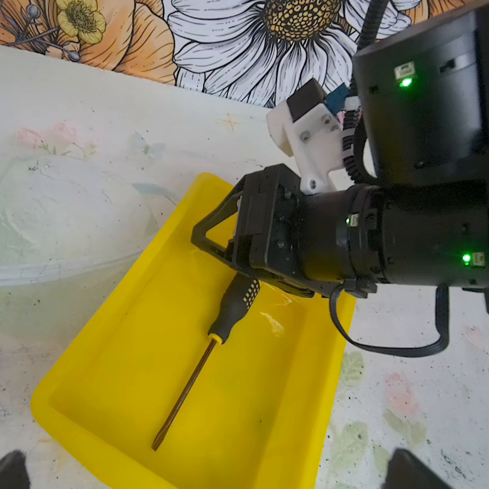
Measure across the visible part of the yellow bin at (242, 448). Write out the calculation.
Physical span ≈ 17.2 cm
Edge pixels: (112, 292), (321, 452)
Span in the image = √((321 - 112)² + (452 - 292)²) = 263 px
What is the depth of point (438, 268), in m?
0.174
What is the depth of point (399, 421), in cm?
35.7
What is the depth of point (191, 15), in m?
0.459
